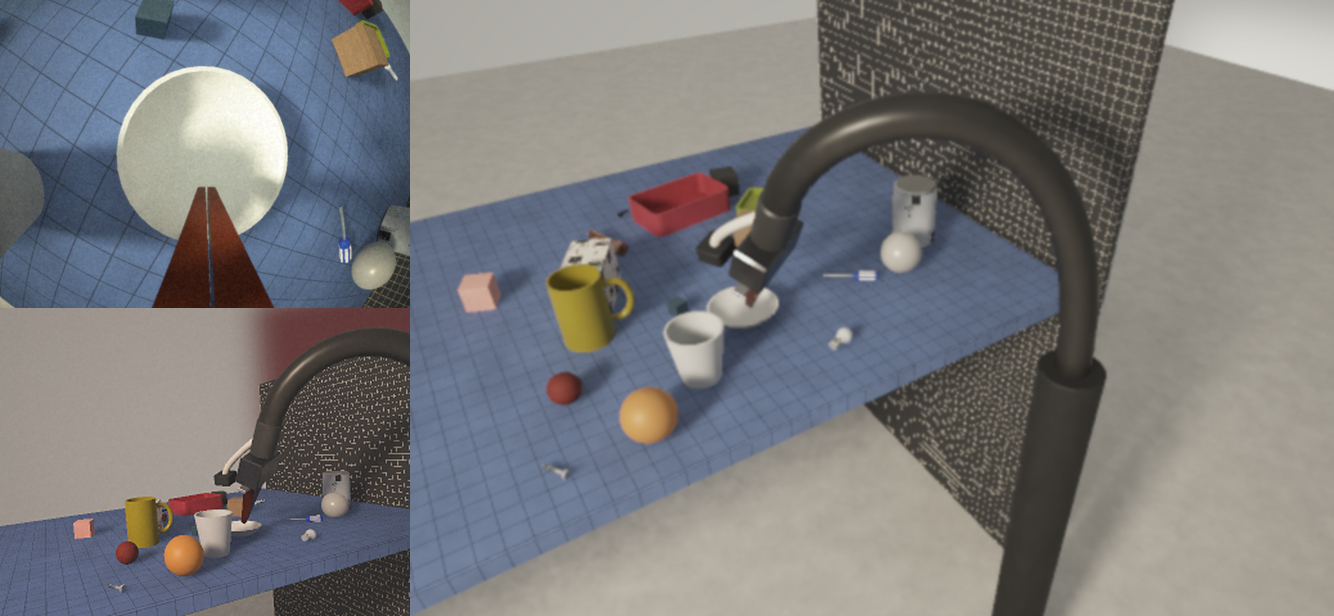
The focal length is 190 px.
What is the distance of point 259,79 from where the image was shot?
0.140 meters

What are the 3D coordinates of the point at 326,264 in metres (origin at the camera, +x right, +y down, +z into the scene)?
(0.141, 0.131, 0.172)

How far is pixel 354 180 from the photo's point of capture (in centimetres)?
17.9

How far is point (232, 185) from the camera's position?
130 millimetres

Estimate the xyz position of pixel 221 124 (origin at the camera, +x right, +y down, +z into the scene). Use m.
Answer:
(0.011, -0.019, 0.127)

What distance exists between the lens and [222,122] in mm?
128

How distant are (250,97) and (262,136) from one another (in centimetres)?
2.8

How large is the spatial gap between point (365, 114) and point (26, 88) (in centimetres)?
34.9

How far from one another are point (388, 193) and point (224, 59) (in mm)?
332

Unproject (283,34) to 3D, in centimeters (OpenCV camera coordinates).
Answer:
(7.6, -11.0, 14.8)

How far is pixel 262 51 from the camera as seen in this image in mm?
141

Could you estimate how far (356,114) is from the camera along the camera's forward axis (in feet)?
0.589

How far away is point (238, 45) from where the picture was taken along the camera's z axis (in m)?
0.135

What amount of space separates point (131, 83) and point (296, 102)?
0.434ft

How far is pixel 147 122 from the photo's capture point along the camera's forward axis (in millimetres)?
108

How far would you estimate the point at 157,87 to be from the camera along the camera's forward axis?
9.9 centimetres

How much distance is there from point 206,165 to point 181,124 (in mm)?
31
